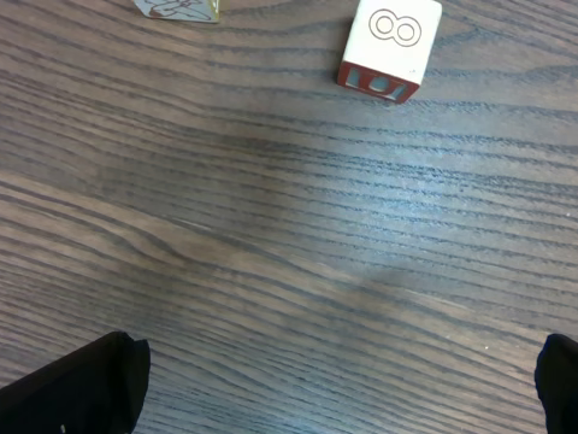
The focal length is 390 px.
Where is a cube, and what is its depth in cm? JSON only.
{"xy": [394, 28], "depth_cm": 13.9}
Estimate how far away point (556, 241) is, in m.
0.18
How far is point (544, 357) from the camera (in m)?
0.09
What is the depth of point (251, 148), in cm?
16.9
